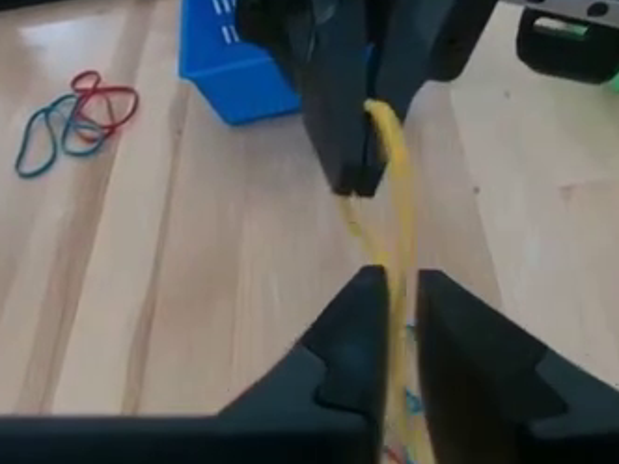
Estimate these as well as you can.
Question: Quick one: is the blue basket @ (265, 92) right or left of the gripper in the frame?
Answer: Left

Question: Hey, if I nudge the gripper 0.2 m forward, are the fingertips going to end up short of the blue basket @ (265, 92)? (yes/no)
Answer: Yes

